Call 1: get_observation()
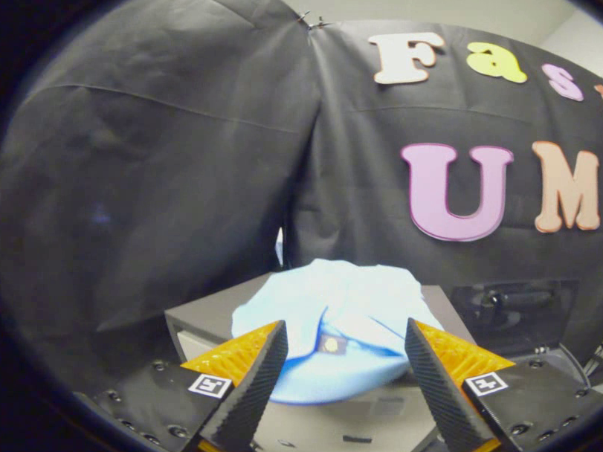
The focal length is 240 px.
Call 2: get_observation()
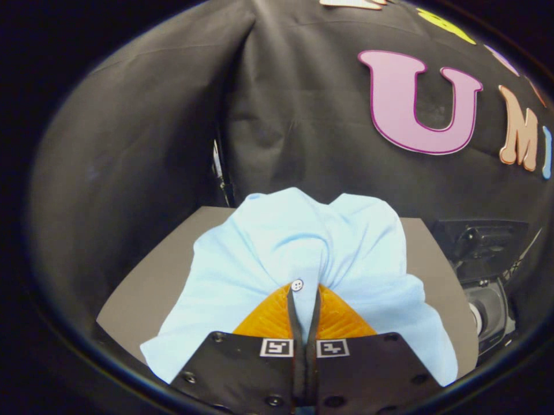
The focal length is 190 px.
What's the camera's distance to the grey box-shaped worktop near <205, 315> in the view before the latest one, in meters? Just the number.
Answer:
0.281
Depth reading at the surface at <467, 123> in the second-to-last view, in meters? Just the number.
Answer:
0.489
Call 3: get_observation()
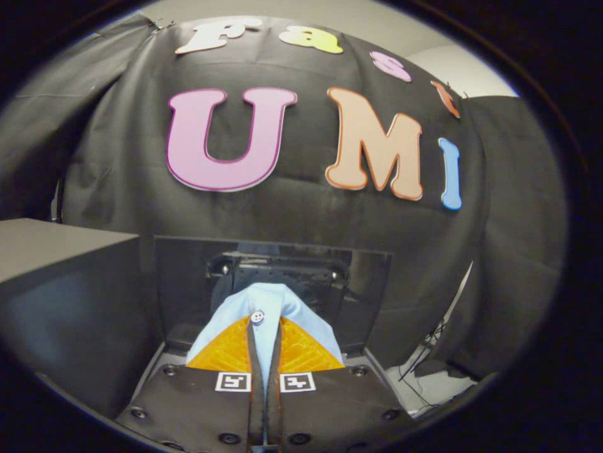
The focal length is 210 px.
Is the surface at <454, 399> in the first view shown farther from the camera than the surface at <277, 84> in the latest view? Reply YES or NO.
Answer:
NO.
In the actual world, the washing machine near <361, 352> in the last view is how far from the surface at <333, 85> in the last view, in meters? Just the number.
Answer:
0.693
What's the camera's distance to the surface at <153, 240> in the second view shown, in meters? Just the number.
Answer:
0.235
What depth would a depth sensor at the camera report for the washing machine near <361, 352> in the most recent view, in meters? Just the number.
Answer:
0.303
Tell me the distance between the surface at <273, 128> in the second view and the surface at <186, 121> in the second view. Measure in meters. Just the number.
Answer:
0.187
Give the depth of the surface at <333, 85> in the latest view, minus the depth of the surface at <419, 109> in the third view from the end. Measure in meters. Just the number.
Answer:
-0.129
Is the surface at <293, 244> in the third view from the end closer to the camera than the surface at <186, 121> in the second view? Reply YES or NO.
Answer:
NO.
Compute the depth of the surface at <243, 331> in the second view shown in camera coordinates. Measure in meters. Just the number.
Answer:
0.078
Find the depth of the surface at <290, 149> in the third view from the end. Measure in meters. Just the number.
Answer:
0.554
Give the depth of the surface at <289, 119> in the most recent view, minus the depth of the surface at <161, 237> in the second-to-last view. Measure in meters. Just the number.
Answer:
0.150
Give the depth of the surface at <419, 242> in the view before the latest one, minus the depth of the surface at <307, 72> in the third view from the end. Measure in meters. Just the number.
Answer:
-0.417
